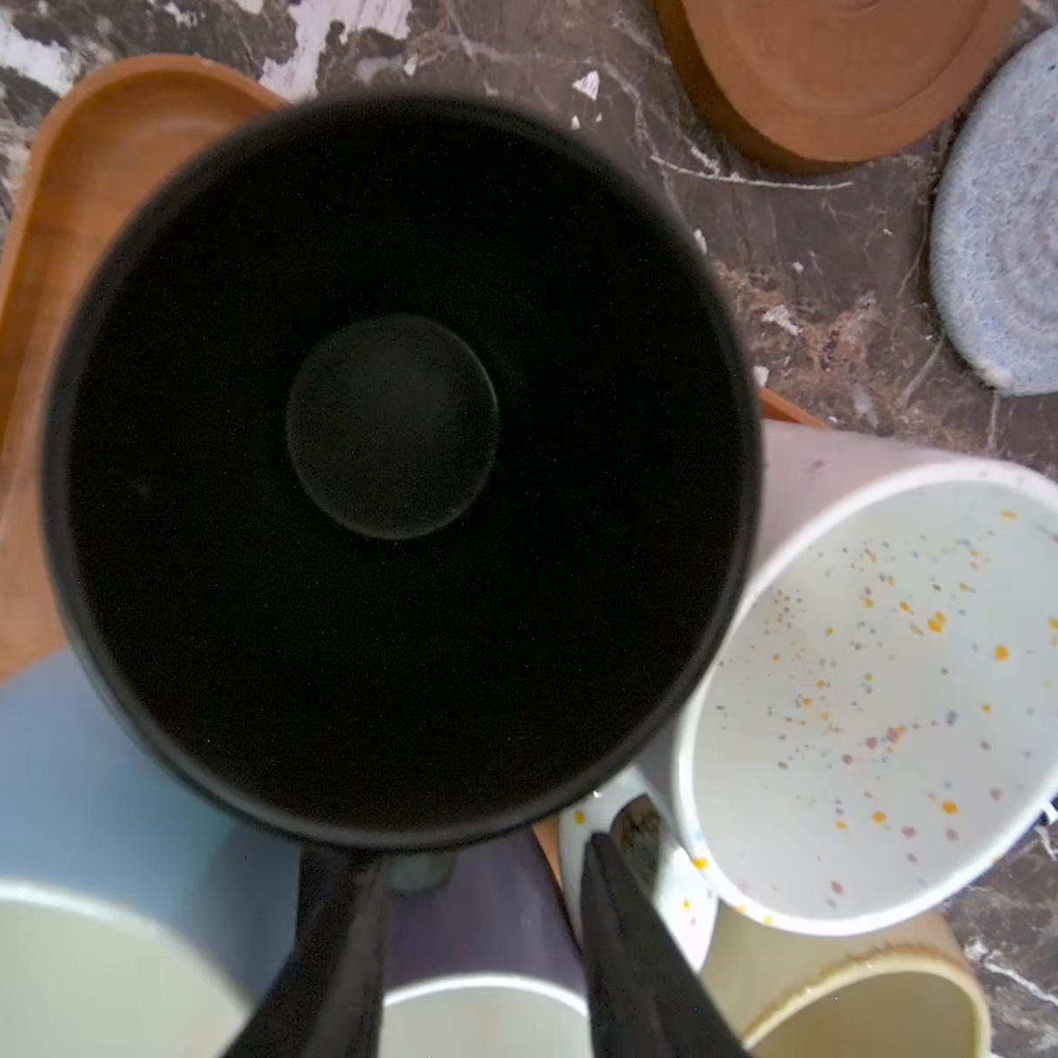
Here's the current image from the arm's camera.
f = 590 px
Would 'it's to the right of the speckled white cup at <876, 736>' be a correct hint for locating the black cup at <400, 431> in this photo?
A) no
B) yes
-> A
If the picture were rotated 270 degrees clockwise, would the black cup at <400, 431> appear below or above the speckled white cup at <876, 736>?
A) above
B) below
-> B
